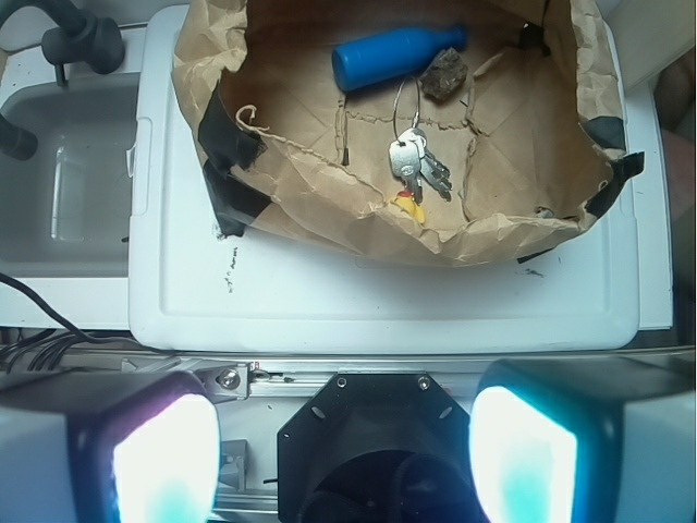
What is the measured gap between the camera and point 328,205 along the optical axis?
0.547ft

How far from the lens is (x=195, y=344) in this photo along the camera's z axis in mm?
278

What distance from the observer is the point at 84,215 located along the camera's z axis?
0.34m

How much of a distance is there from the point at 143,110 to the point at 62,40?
8.8cm

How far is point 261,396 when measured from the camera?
277 mm

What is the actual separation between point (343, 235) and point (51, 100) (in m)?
0.34

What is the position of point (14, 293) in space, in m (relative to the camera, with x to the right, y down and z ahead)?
(-0.278, 0.023, 0.293)

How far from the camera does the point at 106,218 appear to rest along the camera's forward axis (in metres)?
0.34

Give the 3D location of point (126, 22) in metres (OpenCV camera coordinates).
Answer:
(-0.188, -0.225, 0.307)

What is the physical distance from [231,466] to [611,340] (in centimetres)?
31.4

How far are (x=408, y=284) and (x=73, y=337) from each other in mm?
280

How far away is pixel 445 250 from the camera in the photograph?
0.550ft

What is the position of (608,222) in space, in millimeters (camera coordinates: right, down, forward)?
(224, -36, 276)

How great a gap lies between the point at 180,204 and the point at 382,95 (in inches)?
7.32

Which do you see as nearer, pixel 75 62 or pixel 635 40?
pixel 635 40

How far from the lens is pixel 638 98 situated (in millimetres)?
281

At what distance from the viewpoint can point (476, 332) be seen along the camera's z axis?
0.27 metres

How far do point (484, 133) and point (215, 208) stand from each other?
0.715 ft

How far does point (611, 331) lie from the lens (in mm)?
269
